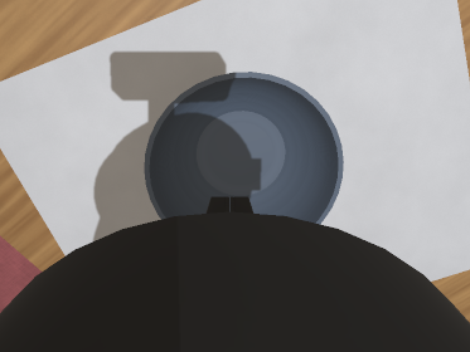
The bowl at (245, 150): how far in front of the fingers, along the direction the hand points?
9.9 cm from the fingertips.

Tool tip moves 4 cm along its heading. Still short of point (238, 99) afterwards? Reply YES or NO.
YES.

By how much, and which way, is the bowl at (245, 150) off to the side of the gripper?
1.1 cm right or so.

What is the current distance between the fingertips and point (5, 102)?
Looks like 18.2 cm.

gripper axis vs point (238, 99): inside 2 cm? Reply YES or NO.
NO.

